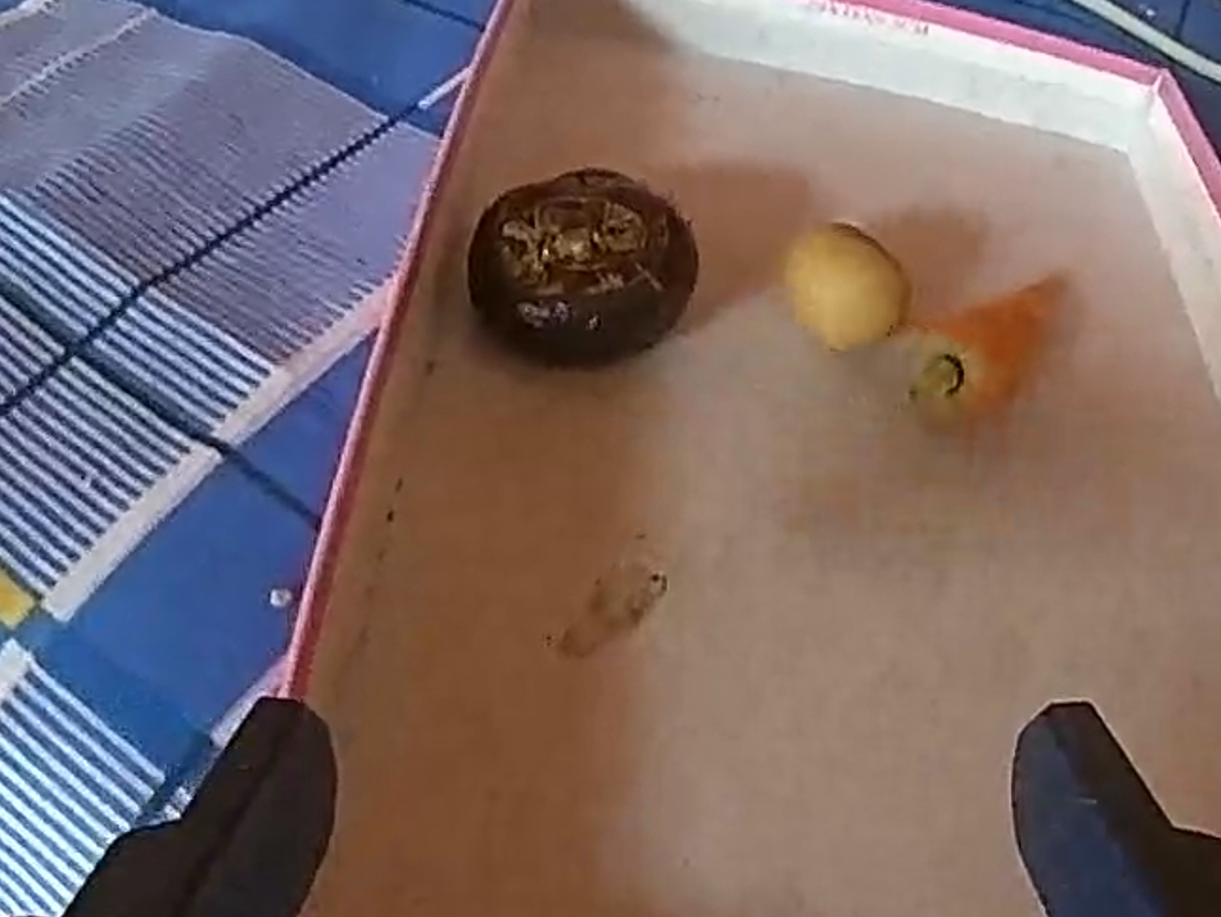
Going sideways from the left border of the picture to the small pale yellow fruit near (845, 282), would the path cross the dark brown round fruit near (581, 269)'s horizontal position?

Yes.

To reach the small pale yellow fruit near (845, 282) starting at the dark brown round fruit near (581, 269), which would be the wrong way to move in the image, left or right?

Left.

